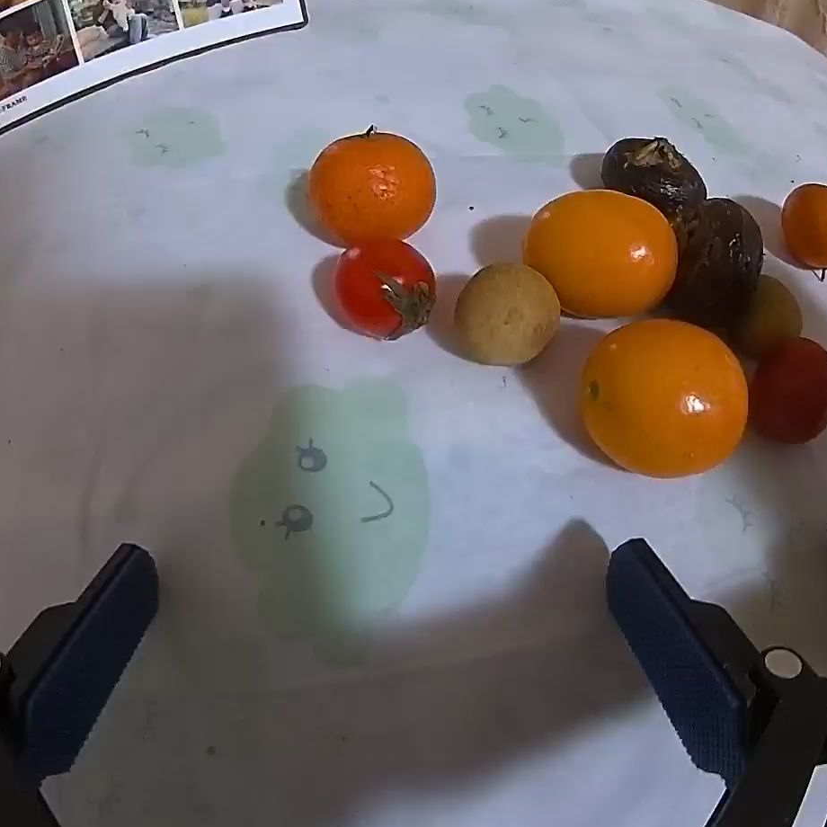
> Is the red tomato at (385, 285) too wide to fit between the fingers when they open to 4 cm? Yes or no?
No
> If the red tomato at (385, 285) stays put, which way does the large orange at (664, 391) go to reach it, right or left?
left
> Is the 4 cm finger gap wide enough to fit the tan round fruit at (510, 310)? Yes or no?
Yes
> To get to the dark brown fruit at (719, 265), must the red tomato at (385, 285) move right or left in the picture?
right
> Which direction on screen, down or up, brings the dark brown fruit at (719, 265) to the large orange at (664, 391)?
down
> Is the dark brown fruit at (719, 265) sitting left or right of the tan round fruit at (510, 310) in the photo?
right
